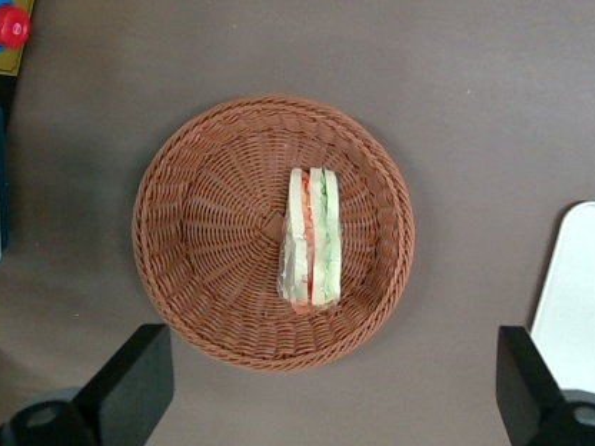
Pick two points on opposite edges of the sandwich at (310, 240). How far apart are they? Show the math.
Real size ≈ 5.5 cm
Opposite edges: (283, 240), (339, 240)
Size in the image = 339 - 283 = 56 px
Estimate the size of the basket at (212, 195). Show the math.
Real size ≈ 29.2 cm
Opposite edges: (133, 233), (414, 233)
Size in the image = 414 - 133 = 281 px
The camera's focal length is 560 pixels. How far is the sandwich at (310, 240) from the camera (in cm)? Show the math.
Distance from the camera = focal length · real size / size in the image = 560 · 5.5 / 56 = 55.0 cm
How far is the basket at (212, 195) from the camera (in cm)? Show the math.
Distance from the camera = focal length · real size / size in the image = 560 · 29.2 / 281 = 58.2 cm
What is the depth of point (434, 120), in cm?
62.1
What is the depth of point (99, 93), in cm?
61.5
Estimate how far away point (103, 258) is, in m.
0.633
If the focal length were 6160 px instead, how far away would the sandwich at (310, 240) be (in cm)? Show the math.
Distance from the camera = focal length · real size / size in the image = 6160 · 5.5 / 56 = 605.0 cm
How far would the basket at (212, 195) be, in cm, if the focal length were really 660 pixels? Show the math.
Distance from the camera = focal length · real size / size in the image = 660 · 29.2 / 281 = 68.6 cm
